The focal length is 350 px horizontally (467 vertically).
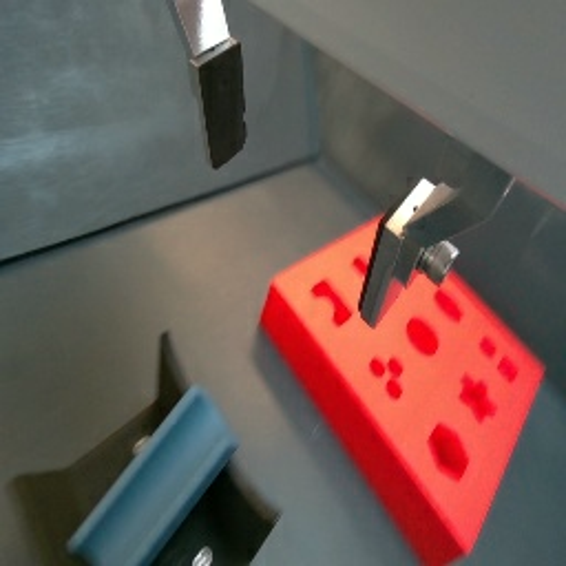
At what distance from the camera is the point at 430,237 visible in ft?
0.331

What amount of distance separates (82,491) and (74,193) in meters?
0.224

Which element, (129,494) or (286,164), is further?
(286,164)

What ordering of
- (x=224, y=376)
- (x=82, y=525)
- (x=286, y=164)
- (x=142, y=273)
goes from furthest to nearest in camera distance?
(x=286, y=164) > (x=142, y=273) > (x=224, y=376) > (x=82, y=525)

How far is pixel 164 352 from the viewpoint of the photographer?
0.241 metres

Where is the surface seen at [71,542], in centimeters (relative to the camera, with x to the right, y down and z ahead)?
(-12.2, 11.6, 20.3)

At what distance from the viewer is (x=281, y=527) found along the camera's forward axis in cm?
26.9

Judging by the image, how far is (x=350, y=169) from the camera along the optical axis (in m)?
0.586

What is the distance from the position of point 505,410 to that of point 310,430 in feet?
0.644

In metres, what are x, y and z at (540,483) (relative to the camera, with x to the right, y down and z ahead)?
(0.285, 0.162, 0.369)

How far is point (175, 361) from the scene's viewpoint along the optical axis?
9.61 inches

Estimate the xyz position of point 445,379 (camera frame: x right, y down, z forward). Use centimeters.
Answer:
(16.6, 7.1, 33.7)

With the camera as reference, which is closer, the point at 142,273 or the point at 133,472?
the point at 133,472

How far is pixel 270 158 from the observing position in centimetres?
53.5

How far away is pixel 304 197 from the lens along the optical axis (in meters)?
0.529

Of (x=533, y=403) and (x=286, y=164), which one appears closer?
(x=533, y=403)

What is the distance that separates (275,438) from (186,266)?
0.564 feet

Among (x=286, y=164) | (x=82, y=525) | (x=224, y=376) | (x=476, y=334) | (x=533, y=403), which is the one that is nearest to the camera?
(x=82, y=525)

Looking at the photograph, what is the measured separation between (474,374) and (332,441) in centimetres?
16.0

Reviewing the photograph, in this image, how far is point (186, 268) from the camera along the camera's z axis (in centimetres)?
38.2

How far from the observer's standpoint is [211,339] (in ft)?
1.125

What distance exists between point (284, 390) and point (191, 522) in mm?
125

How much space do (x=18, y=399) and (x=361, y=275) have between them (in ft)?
1.070
